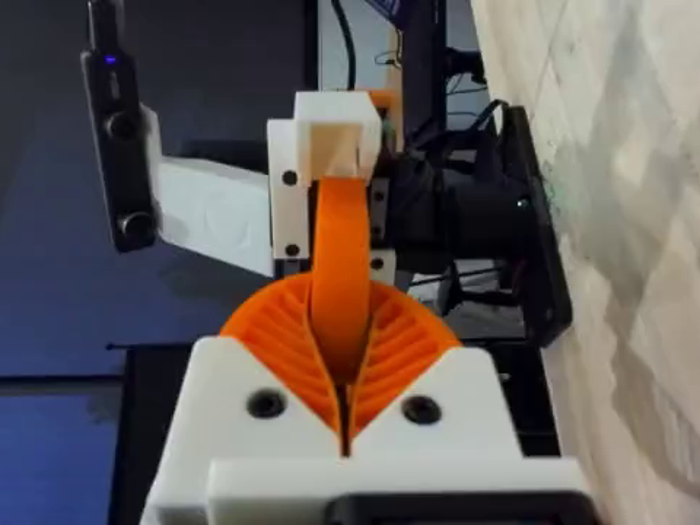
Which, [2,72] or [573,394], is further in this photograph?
[2,72]

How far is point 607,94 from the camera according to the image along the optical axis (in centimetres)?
31.8

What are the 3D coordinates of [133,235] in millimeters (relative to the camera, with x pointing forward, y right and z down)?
(333, -138, -17)

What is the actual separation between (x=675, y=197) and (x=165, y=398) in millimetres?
1719

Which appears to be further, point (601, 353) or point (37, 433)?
point (37, 433)

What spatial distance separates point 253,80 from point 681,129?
2426 millimetres

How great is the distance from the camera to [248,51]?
249.2cm

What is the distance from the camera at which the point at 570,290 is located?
374 millimetres

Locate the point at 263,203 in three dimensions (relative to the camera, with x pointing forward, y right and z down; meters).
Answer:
(0.291, -0.048, -0.033)

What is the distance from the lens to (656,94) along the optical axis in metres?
0.270

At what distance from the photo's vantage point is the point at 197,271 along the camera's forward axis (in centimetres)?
243.8

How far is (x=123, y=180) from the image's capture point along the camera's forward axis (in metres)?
0.319

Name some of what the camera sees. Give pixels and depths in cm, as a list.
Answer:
- strip (337, 277): 14.1 cm

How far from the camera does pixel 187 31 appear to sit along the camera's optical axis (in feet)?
8.217

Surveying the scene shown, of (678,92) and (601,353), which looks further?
(601,353)

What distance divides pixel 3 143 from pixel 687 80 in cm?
289.9

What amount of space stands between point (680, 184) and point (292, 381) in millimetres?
223

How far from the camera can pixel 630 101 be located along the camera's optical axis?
0.294 m
